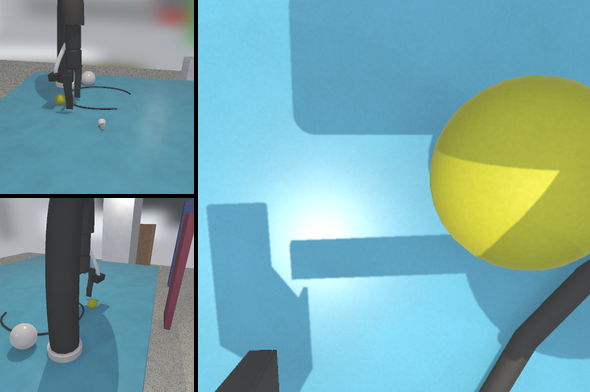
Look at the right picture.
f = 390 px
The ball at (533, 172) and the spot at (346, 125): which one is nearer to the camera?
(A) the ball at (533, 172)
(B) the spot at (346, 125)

A

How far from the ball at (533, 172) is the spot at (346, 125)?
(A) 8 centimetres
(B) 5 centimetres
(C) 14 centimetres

B

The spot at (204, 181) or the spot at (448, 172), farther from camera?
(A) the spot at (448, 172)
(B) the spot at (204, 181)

B

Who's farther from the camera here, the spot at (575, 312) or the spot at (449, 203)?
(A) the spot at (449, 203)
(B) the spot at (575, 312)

B

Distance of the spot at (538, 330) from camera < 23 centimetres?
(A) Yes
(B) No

A

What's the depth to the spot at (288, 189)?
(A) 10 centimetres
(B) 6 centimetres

A

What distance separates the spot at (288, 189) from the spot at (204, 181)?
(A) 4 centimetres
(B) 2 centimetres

B

